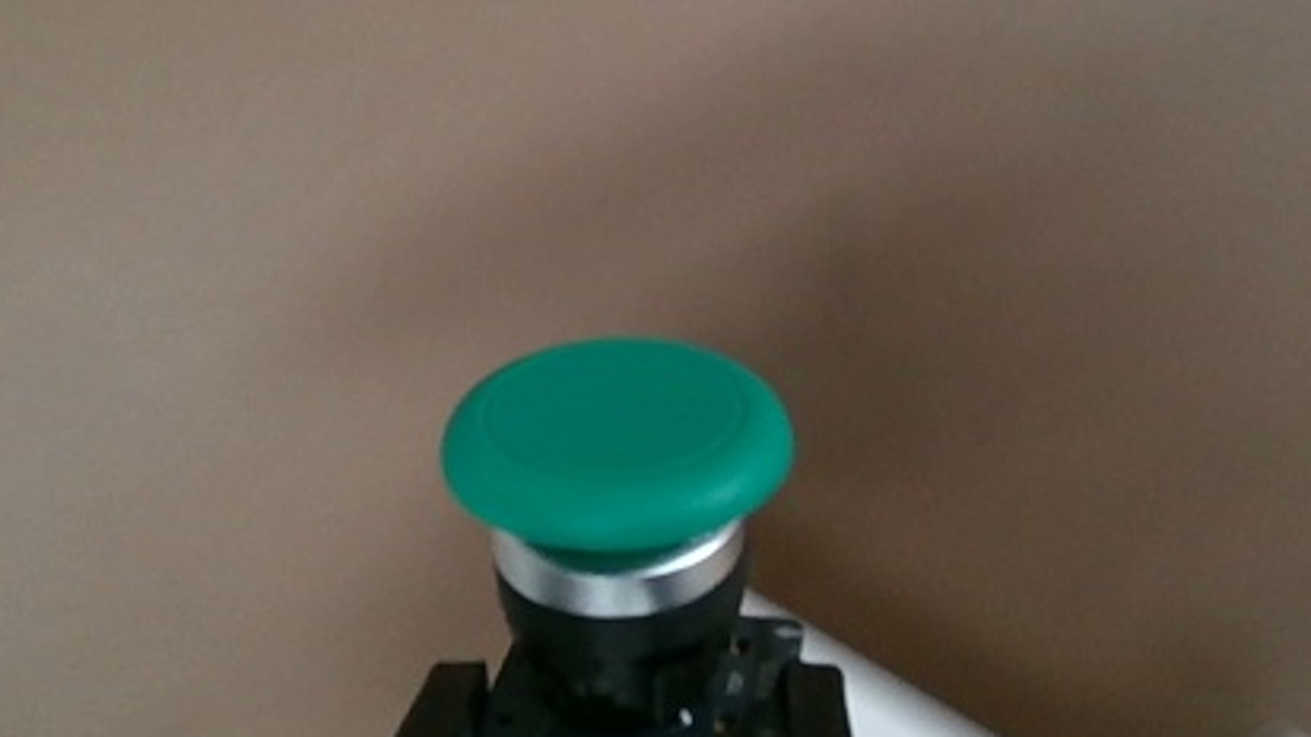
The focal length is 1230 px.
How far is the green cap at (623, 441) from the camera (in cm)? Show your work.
Actual span ≈ 3.6 cm
Edges: (463, 504), (765, 386)
Span in the image = √((765 - 463)² + (504 - 386)²) = 324 px
Distance = focal length · actual span / span in the image = 1230 · 3.6 / 324 = 13.7 cm
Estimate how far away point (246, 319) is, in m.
0.412
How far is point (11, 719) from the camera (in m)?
0.488
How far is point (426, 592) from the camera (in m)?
0.432
